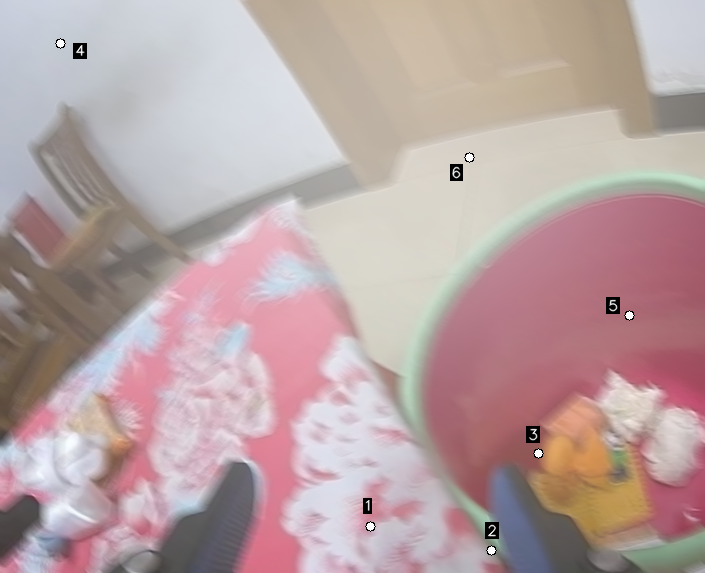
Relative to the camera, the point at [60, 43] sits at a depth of 1330 mm.
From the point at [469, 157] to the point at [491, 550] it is 1404 mm.
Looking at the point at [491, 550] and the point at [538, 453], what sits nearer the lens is the point at [491, 550].
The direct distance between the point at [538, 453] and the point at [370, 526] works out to 265 mm.
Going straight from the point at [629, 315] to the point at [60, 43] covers 1954 mm.
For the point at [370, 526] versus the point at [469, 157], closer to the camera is the point at [370, 526].
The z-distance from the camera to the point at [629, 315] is 332 mm.
